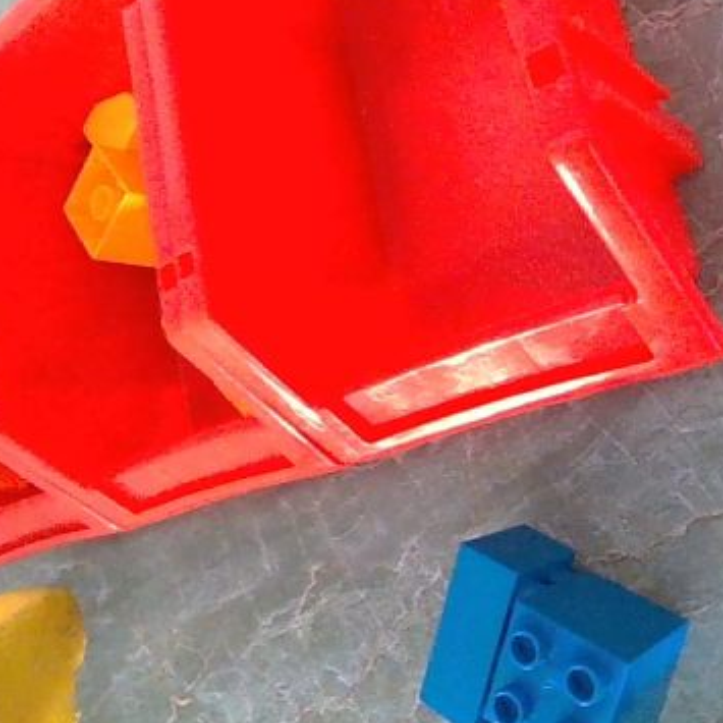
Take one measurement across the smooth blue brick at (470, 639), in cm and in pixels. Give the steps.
Physical span ≈ 5.5 cm
Edge pixels: (434, 707), (530, 528)
Apparent span = √((530 - 434)² + (707 - 528)²) = 203 px
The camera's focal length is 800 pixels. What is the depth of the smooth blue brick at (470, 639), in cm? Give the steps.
Depth = focal length · physical span / apparent span = 800 · 5.5 / 203 = 21.7 cm
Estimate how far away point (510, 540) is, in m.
0.224
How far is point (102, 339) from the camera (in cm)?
31.6
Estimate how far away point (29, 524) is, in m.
0.336
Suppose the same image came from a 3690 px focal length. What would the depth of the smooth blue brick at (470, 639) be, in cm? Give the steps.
Depth = focal length · physical span / apparent span = 3690 · 5.5 / 203 = 100.0 cm
